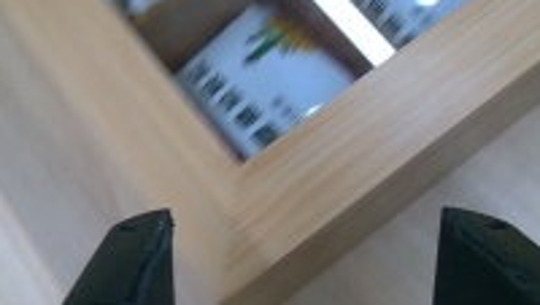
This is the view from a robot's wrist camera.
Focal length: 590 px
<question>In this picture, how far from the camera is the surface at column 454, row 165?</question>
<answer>It's 21.9 centimeters away.</answer>
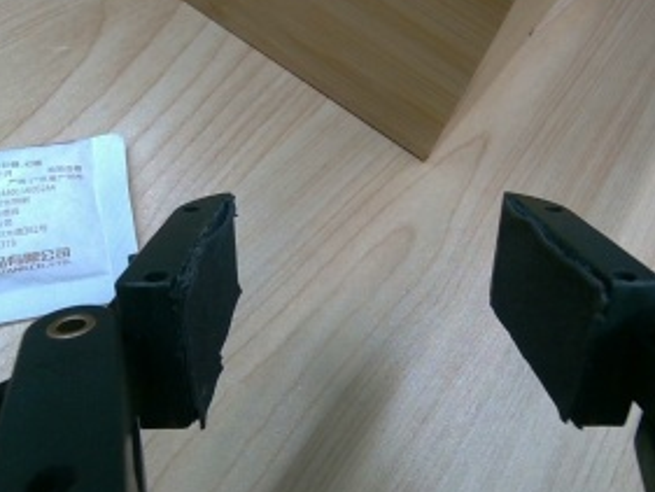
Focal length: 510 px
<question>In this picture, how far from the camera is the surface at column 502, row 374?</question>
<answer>It's 13.5 centimeters away.</answer>
